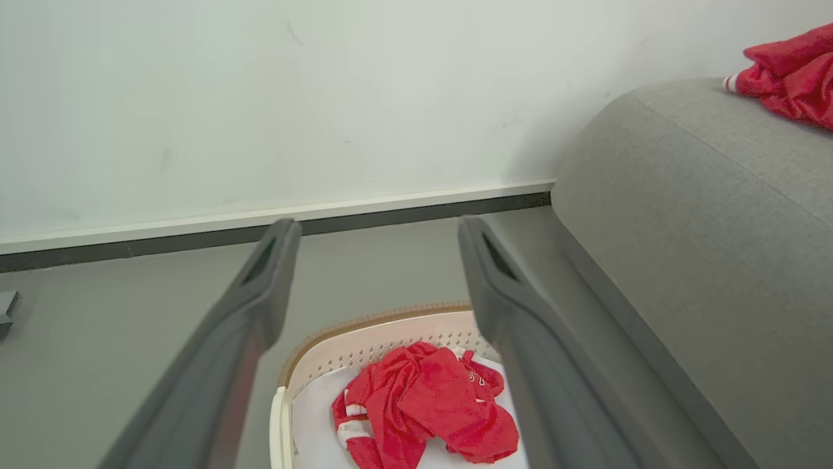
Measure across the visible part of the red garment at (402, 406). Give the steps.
Real span ≈ 17.4 cm
Edge pixels: (332, 412), (493, 399)
Span in pixels = √((493 − 332)² + (412 − 399)²) = 162 px
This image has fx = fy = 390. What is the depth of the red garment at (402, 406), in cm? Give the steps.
Depth = focal length × real span ÷ span in pixels = 390 × 17.4 ÷ 162 = 41.9 cm
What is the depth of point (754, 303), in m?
0.379
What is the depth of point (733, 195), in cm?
40.9
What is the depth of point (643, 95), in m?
0.543
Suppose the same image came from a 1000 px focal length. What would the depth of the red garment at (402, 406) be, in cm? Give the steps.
Depth = focal length × real span ÷ span in pixels = 1000 × 17.4 ÷ 162 = 107.4 cm
